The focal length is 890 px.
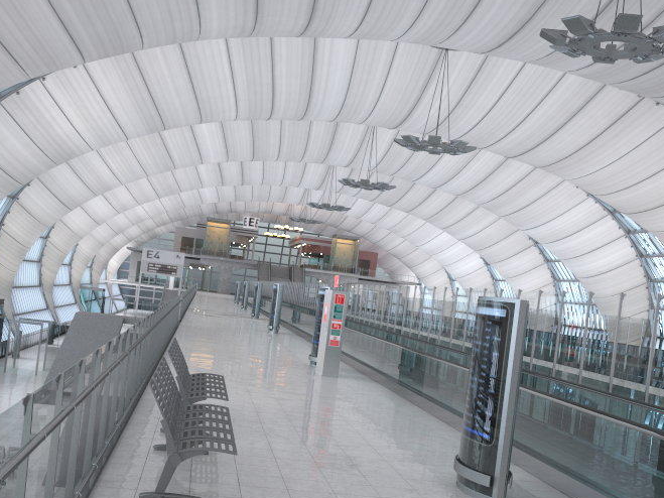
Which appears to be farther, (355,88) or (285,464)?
(355,88)

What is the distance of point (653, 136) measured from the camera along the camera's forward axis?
47.4m

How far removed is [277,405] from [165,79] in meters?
34.4

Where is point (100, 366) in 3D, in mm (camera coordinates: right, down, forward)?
(-1862, 945, 7175)

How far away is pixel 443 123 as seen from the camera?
50565 mm

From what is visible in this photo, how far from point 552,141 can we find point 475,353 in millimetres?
43219

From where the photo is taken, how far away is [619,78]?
118 ft

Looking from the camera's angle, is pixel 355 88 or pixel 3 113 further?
pixel 355 88

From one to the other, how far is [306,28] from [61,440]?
1155 inches

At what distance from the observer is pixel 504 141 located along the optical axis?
51.4 m

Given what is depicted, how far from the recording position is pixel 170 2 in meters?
29.5

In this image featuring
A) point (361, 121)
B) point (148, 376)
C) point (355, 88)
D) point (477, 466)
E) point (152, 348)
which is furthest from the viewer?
point (361, 121)

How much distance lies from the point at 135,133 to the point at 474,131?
18.9 meters

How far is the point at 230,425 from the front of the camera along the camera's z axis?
25.9ft

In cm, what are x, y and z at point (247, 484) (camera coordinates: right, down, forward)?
(-73, 204, 766)

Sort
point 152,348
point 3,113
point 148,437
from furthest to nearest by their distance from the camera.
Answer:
1. point 3,113
2. point 152,348
3. point 148,437

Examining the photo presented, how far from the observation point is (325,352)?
61.2ft

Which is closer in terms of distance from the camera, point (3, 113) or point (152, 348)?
point (152, 348)

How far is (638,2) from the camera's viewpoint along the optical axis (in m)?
29.9

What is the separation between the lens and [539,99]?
4668 cm

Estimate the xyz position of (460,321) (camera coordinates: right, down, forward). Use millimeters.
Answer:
(2740, 1532, 18882)

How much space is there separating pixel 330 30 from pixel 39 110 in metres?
17.6

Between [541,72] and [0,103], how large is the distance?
26286 mm
